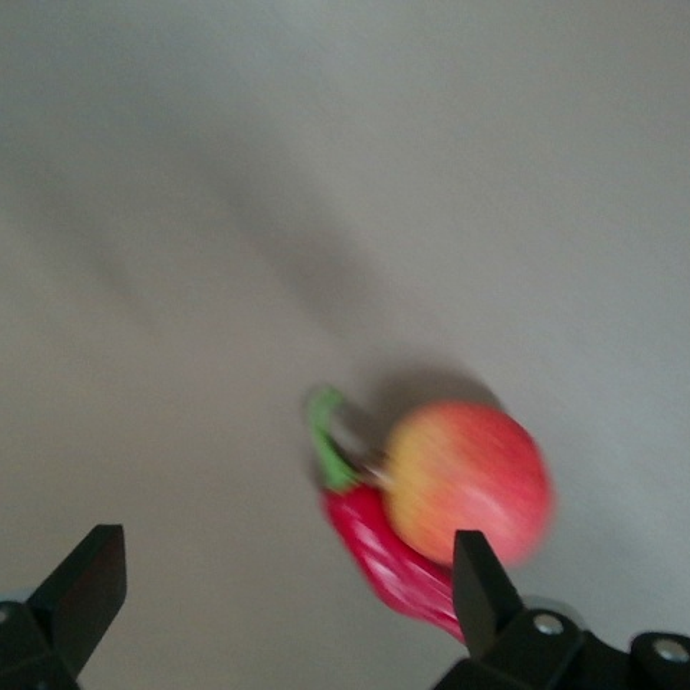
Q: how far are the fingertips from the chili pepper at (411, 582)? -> It measures 14.2 centimetres.
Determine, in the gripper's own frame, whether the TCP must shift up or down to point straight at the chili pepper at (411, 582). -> Move the gripper down.
